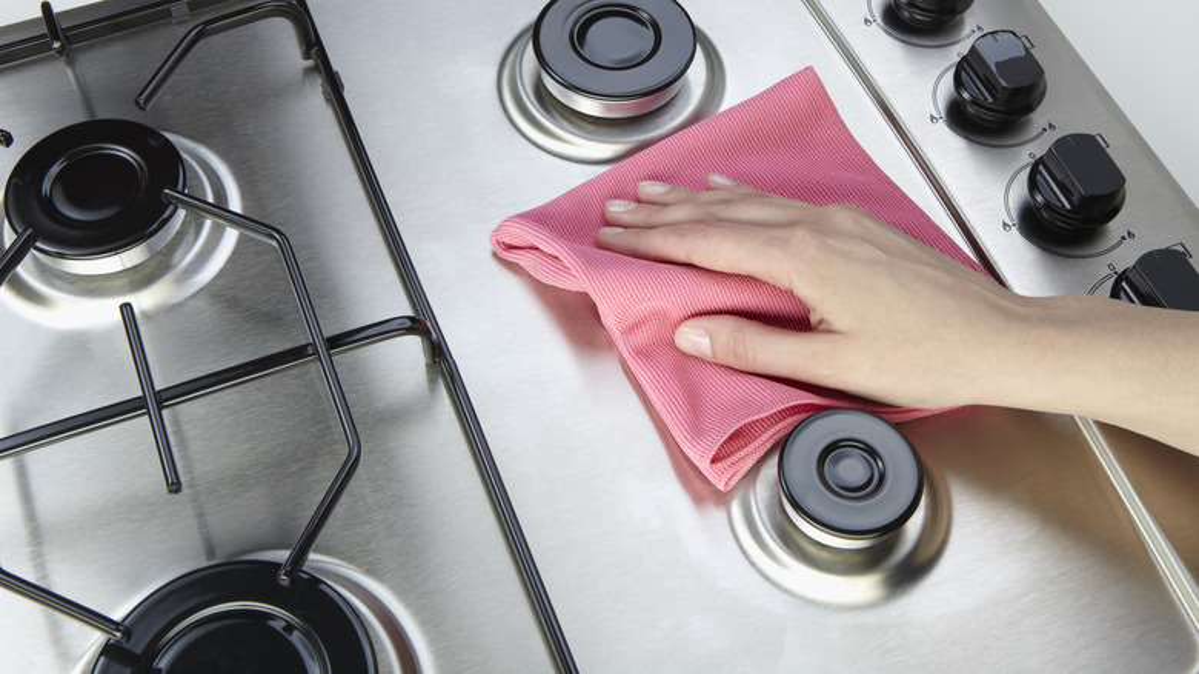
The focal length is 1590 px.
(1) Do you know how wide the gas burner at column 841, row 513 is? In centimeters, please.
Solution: Approx. 9.0cm
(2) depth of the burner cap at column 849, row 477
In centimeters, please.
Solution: Approx. 65.3cm
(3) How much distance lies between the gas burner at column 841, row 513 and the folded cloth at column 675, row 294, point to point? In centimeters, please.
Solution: Approx. 11.6cm
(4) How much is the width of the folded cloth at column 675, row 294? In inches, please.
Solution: Approx. 7.2in
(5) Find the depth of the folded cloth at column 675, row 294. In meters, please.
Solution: Approx. 0.678m
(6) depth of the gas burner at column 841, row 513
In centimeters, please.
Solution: Approx. 64.5cm
